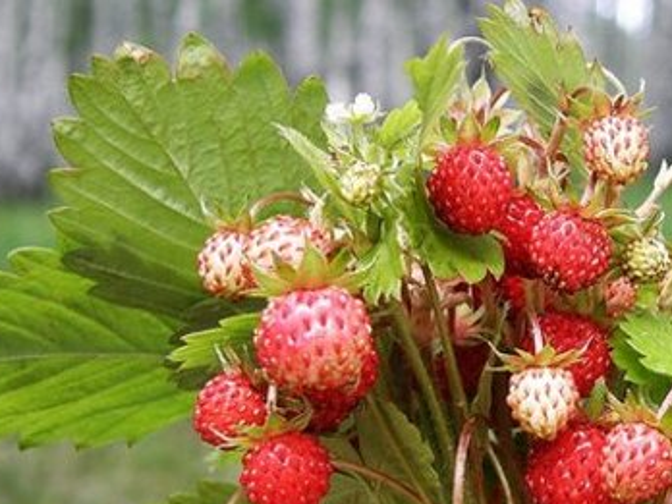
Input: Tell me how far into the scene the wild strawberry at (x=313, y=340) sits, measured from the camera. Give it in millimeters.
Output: 276 mm
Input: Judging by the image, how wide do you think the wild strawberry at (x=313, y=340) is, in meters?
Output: 0.013 m
